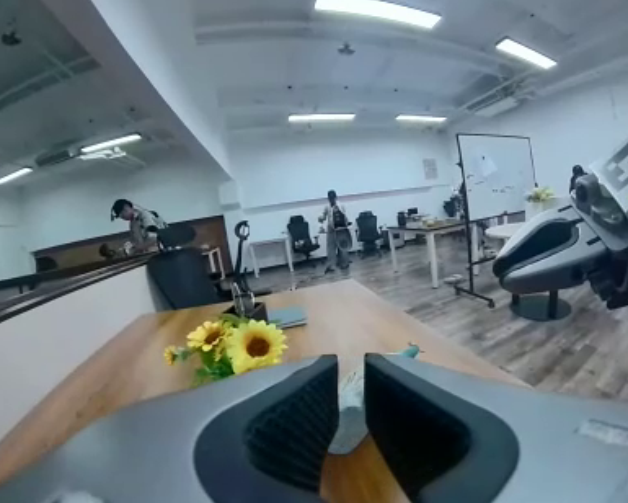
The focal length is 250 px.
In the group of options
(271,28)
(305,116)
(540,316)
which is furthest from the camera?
(305,116)

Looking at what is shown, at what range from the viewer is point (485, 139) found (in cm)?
198.3

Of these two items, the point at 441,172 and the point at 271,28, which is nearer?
the point at 271,28

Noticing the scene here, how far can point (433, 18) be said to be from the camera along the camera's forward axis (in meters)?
1.560

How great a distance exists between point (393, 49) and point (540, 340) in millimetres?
3875

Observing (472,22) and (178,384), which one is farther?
(472,22)

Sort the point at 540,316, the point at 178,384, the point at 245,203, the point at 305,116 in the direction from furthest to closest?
the point at 245,203 > the point at 305,116 > the point at 540,316 > the point at 178,384

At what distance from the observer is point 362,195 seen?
535.6 cm

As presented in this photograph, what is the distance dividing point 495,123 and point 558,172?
1861 millimetres

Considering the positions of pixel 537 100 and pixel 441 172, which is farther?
pixel 441 172

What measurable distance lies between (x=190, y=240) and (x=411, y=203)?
16.746 ft

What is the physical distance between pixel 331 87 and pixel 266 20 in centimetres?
192.5

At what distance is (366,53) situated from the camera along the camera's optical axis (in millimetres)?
2934

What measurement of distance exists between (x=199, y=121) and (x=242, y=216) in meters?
2.570

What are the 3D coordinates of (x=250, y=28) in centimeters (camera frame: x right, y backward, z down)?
(-87.5, -232.5, -266.0)

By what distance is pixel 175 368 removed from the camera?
1.909 feet

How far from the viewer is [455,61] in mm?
2807

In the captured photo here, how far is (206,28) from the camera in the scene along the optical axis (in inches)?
82.65

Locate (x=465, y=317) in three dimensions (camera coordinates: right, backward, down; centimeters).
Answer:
(135.1, -194.3, 62.7)

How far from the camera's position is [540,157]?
3210mm

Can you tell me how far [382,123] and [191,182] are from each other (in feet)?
14.239

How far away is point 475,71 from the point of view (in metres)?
3.163

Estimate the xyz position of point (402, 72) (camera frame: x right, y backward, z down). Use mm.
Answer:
(1437, -3434, -3094)
